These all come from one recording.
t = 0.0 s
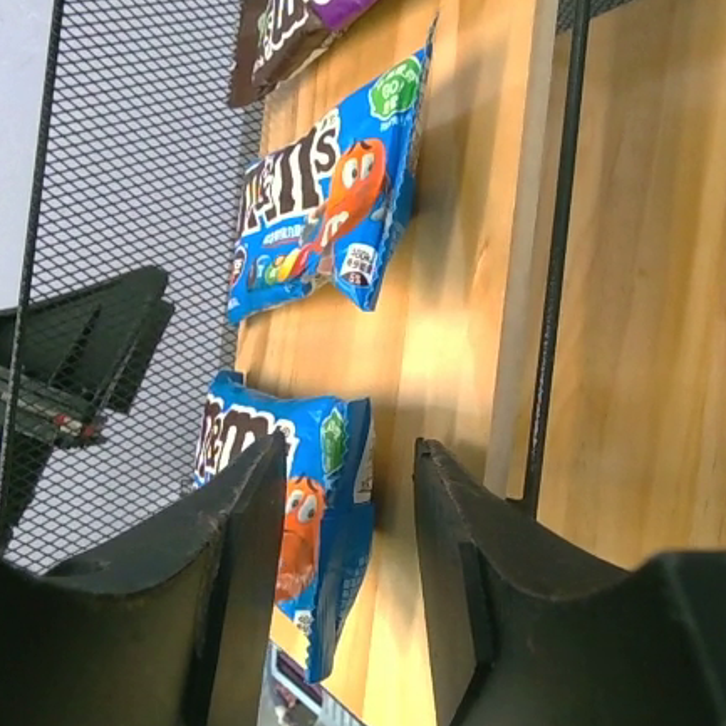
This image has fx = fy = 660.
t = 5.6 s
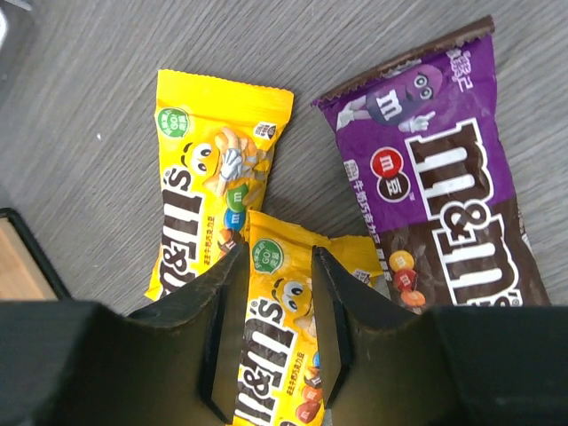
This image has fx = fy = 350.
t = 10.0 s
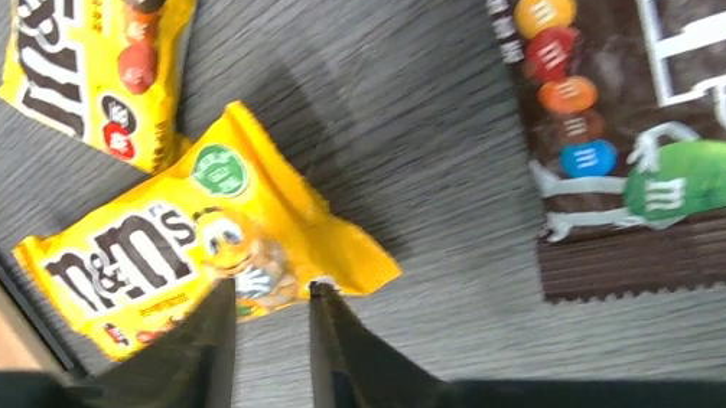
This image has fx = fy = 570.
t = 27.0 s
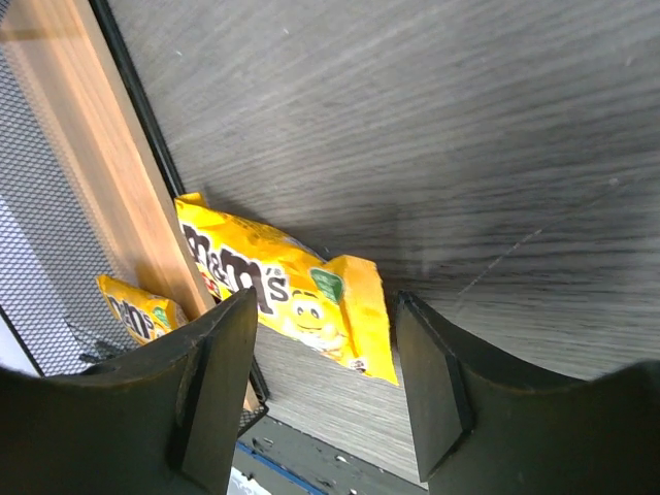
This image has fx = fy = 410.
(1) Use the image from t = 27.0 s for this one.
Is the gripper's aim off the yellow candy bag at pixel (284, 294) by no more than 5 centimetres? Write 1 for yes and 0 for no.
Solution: 1
